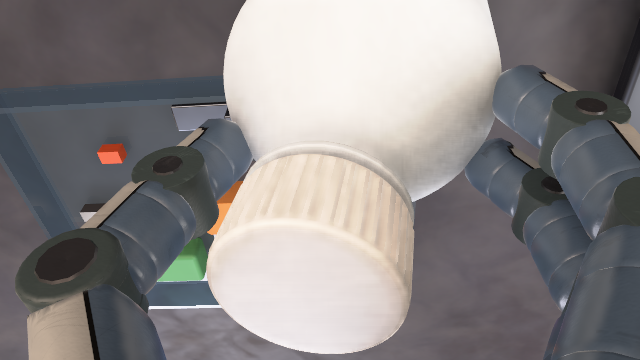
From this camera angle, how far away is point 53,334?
69mm

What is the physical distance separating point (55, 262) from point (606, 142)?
9.5cm

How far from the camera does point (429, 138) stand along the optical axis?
0.312 feet

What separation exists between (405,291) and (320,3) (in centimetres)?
5.9

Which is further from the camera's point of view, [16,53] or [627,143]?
[16,53]

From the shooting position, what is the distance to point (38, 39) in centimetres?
24.1

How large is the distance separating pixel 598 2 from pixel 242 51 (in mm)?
193

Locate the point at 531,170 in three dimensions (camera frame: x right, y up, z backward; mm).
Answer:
(48, 2, -107)

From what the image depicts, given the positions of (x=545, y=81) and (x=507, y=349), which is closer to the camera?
(x=545, y=81)

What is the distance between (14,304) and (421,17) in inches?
16.37

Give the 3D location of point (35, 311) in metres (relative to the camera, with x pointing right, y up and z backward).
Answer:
(-0.045, -0.021, -0.076)

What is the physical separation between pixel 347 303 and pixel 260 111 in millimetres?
46

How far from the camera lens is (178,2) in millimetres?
227

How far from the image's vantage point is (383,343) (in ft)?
1.316

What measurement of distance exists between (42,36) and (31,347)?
0.714ft

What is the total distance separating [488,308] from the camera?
36.6 centimetres

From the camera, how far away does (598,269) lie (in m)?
0.064

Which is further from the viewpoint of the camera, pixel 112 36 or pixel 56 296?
pixel 112 36

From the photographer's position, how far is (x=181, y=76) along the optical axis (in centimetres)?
25.1

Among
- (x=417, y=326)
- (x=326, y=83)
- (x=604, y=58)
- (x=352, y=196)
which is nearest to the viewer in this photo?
(x=352, y=196)

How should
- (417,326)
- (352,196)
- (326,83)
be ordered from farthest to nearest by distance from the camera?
1. (417,326)
2. (326,83)
3. (352,196)

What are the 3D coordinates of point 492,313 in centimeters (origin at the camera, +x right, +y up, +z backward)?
(13.4, -10.4, -37.0)

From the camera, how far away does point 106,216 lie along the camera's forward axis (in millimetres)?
90
